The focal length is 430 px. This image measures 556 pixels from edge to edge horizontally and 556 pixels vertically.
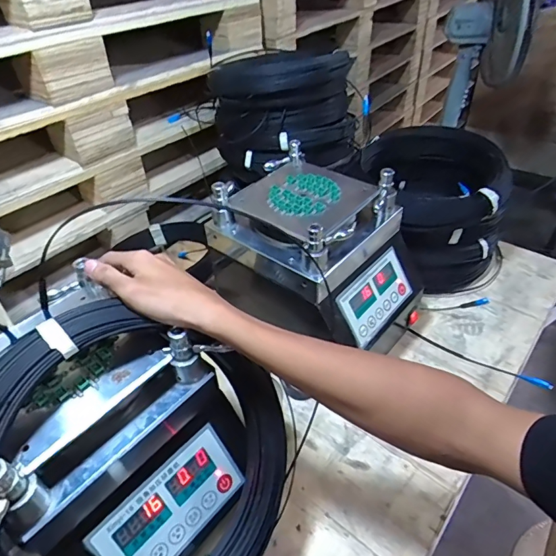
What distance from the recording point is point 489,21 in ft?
4.578

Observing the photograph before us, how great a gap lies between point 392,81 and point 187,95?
108.6 centimetres

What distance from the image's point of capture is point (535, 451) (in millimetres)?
303

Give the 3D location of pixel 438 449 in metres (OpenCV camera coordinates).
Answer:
(0.137, 0.146, 0.369)

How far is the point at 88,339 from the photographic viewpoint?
388mm

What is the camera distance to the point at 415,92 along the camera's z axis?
6.497 feet

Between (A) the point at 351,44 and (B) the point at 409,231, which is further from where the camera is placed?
(A) the point at 351,44

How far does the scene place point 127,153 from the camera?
3.161ft

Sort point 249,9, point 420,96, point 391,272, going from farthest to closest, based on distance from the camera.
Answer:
1. point 420,96
2. point 249,9
3. point 391,272

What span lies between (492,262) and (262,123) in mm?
571

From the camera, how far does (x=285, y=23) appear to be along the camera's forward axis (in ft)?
3.764

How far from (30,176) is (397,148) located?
2.592ft

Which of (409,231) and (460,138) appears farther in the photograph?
(460,138)

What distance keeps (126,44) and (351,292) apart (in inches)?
35.52

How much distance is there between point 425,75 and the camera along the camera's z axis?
2022 millimetres

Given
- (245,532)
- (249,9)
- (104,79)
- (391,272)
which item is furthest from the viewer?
(249,9)

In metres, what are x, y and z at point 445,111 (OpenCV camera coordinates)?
(0.717, -0.714, 1.857)

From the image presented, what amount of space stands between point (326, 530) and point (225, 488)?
169mm

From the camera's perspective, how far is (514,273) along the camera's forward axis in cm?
90.1

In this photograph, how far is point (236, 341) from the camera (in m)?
0.397

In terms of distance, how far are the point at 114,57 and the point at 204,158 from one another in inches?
13.12

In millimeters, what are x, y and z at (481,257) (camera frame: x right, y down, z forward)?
(409, -41, 870)

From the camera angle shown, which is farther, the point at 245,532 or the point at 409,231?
the point at 409,231
